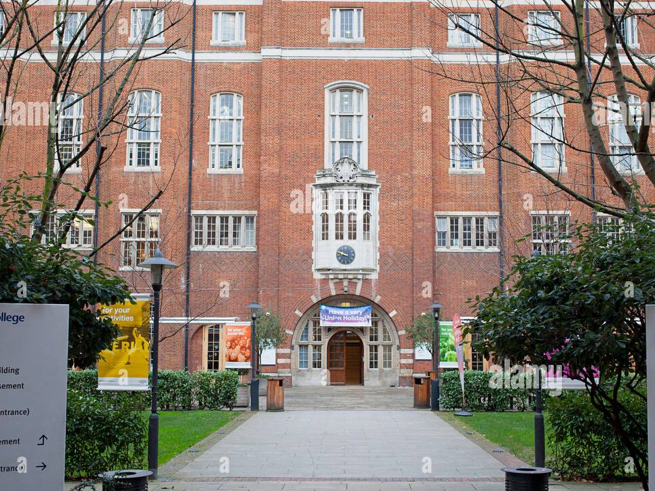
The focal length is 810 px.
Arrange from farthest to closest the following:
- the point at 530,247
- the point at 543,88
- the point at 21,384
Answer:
the point at 530,247, the point at 543,88, the point at 21,384

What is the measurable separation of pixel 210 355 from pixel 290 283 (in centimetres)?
464

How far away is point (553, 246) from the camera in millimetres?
26982

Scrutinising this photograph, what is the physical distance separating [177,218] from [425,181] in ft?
34.6

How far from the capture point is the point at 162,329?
33.0 meters

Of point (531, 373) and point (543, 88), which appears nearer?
point (543, 88)

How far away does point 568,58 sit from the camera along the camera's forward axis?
3587 centimetres

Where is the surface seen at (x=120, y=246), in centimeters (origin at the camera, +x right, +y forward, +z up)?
(-858, 3337, -4)

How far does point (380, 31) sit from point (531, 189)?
9.33 meters

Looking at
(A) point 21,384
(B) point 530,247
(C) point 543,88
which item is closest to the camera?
(A) point 21,384

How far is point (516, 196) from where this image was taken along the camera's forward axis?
33.8m

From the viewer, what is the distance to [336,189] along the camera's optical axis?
33658mm

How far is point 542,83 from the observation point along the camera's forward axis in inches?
413

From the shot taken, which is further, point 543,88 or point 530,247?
point 530,247

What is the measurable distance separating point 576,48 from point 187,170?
25.8 metres

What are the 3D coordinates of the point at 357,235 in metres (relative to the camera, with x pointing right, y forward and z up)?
(1.23, 33.50, 0.41)

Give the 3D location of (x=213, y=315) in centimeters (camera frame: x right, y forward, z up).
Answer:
(-472, 3341, -289)

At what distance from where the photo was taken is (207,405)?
23659 mm

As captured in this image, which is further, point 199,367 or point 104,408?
point 199,367

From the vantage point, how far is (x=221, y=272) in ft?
110

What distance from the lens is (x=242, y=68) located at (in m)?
34.9

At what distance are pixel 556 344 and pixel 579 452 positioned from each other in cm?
509

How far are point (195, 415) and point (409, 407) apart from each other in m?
7.14
